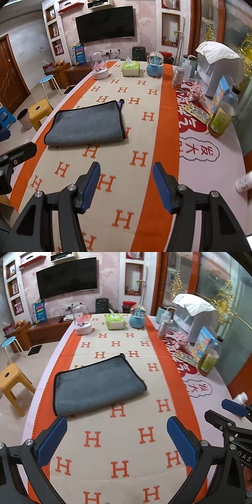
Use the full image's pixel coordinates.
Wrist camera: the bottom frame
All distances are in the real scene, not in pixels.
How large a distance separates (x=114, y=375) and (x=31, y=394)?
134.2cm

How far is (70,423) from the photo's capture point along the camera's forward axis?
0.303m

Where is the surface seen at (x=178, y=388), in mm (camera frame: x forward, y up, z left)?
(424, -37, -202)

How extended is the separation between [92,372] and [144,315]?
0.505 meters

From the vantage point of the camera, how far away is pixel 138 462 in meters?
0.251

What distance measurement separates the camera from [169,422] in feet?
0.343

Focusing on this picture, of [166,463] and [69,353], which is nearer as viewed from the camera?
[166,463]

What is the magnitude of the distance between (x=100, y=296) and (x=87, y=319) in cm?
158.4

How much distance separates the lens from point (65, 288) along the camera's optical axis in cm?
141.8

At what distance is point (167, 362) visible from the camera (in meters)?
0.517

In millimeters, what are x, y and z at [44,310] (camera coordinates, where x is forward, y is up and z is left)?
(1606, 1343, 1514)

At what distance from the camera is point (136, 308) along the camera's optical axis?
631 millimetres

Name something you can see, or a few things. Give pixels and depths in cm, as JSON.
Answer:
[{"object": "orange-and-cream H-pattern cloth", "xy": [122, 438], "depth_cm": 29.3}]

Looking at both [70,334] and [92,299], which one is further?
[92,299]

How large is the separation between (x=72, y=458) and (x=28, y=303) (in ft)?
8.900

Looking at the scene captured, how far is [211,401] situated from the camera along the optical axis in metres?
0.395

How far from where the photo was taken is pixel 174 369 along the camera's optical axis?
0.490m

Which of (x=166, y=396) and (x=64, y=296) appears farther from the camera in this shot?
(x=64, y=296)
